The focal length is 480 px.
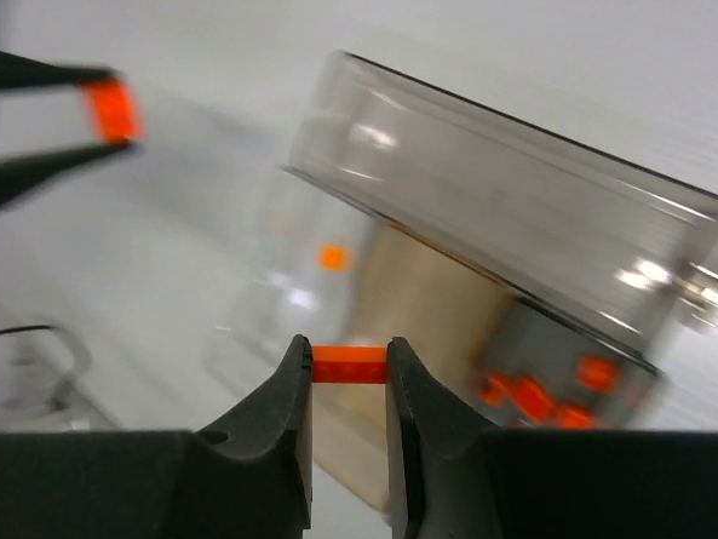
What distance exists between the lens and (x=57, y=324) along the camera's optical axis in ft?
1.75

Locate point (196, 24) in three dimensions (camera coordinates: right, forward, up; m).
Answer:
(-0.142, 0.414, 0.214)

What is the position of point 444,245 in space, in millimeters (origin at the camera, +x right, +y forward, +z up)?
(58, 323, 16)

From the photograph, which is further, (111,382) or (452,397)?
(111,382)

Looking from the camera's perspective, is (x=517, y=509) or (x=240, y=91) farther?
(x=240, y=91)

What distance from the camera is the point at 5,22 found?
0.59 metres

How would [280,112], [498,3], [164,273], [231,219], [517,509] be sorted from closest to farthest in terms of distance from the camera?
[517,509]
[498,3]
[280,112]
[231,219]
[164,273]

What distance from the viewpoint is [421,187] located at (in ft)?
1.08

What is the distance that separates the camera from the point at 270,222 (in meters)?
0.39

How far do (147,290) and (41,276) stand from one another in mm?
178

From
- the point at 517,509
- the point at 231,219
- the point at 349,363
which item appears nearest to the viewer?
the point at 517,509

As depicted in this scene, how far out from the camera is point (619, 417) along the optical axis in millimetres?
275

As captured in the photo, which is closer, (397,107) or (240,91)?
(397,107)

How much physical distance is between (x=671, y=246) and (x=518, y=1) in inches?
6.80

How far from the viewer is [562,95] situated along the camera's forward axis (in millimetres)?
285

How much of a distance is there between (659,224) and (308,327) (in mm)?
248

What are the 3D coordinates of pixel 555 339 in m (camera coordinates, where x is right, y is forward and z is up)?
(0.121, 0.293, -0.043)

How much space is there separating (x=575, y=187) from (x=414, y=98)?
12.2 centimetres

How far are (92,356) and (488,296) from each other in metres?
0.43

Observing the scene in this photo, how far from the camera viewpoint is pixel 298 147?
1.224 ft

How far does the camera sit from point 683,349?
26.3 centimetres

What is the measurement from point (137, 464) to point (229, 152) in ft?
1.31

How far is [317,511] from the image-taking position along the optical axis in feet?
1.26
